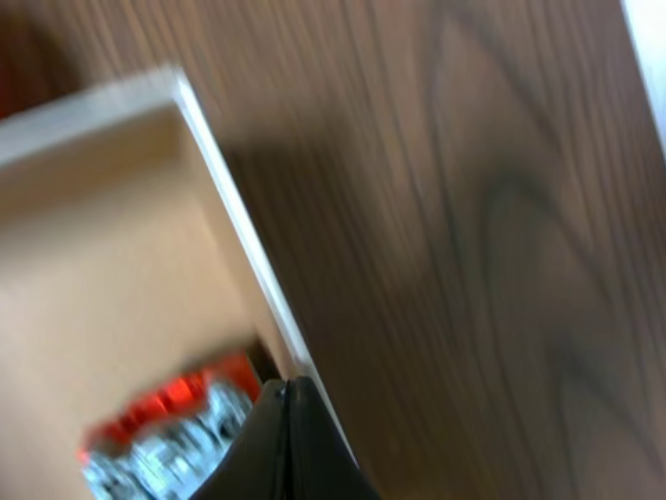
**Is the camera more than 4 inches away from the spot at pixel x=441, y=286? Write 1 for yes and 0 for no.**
1

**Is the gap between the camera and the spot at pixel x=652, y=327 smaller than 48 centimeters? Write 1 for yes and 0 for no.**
1

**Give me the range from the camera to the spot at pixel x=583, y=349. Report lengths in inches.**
10.4 inches

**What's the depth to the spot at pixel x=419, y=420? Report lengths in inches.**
9.1 inches

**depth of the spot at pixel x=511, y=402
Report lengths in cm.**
24.9 centimeters

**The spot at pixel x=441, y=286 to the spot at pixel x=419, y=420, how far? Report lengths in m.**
0.068 meters

